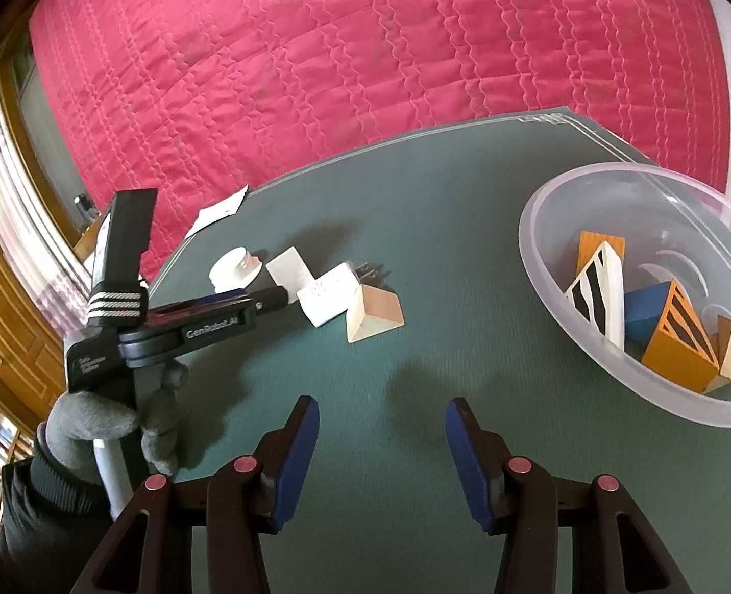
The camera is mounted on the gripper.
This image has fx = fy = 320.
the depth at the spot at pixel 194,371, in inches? Roughly 9.7 inches from the viewpoint.
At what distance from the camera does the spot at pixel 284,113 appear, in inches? Around 19.9 inches.
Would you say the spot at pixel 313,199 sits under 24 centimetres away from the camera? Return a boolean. false
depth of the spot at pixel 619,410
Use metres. Roughly 0.107 metres from the viewpoint.
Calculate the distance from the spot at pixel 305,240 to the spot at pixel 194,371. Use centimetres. Around 17.7 centimetres, point to point.
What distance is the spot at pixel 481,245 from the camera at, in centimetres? Roughly 22.6 centimetres.
